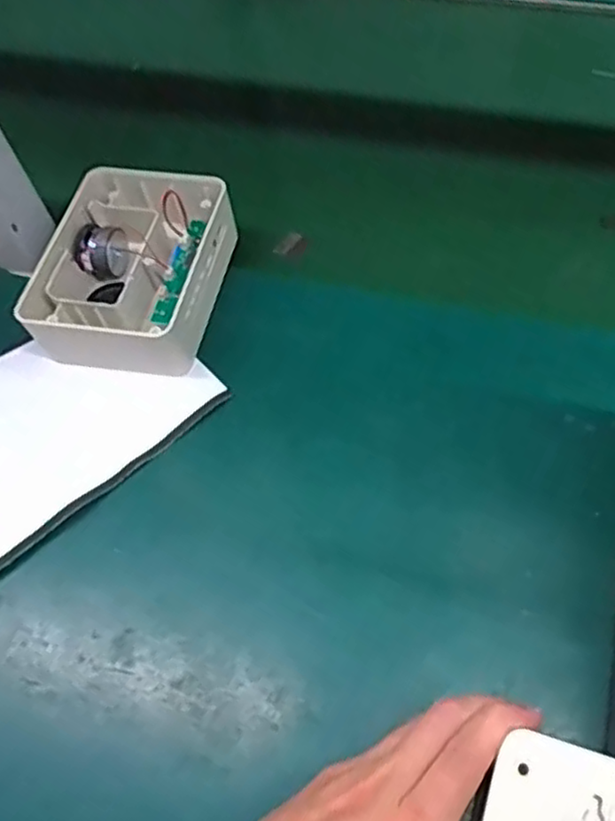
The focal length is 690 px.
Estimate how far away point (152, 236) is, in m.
0.468
